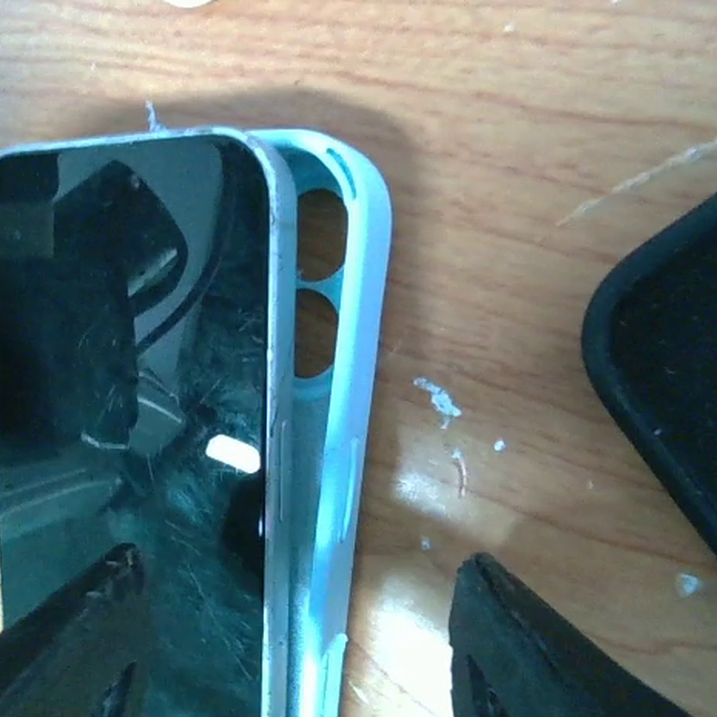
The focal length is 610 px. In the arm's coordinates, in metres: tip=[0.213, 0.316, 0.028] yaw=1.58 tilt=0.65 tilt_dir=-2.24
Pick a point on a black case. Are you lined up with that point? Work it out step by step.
Black case: at (714, 401)
Going straight down, the gripper lands at: (328, 557)
Offset right in the picture ≈ 0.053 m
Offset up in the picture ≈ 0.030 m
Picture right, in the arm's axes = (cos(yaw), sin(yaw)) = (cos(1.58), sin(1.58)) = (-0.009, 1.000)
Picture up, in the arm's axes = (-sin(yaw), cos(yaw)) = (-1.000, -0.009)
Move = offset right × picture right + offset up × picture up = 0.053 × (-0.009, 1.000) + 0.030 × (-1.000, -0.009) = (-0.030, 0.053) m
Target = tip + move = (0.213, 0.316) + (-0.030, 0.053) = (0.183, 0.369) m
Length of the move = √((-0.030)² + 0.053²) = 0.061 m
Lined up (within 0.02 m)? 0.061 ≥ 0.02, so no
